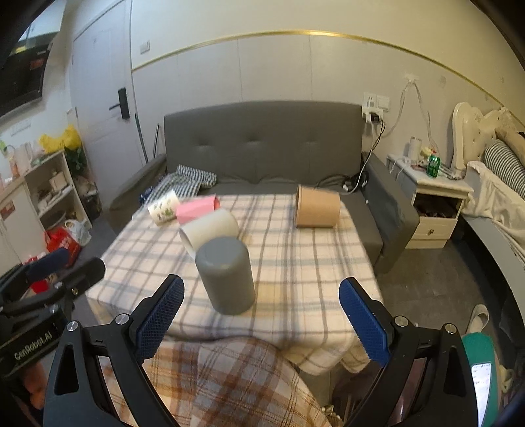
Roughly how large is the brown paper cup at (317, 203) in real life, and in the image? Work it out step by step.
True size ~ 7.8 cm
Opposite edges: (317, 226), (318, 189)
Apparent size = sqrt((318 - 317)**2 + (226 - 189)**2) = 37 px
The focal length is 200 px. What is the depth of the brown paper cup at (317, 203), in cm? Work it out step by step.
Distance = focal length * true size / apparent size = 200 * 7.8 / 37 = 42.2 cm
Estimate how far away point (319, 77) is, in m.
0.87
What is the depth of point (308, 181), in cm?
105.3
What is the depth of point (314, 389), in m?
0.51
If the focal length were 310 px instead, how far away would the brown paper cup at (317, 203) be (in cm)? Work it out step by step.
Distance = focal length * true size / apparent size = 310 * 7.8 / 37 = 65.4 cm
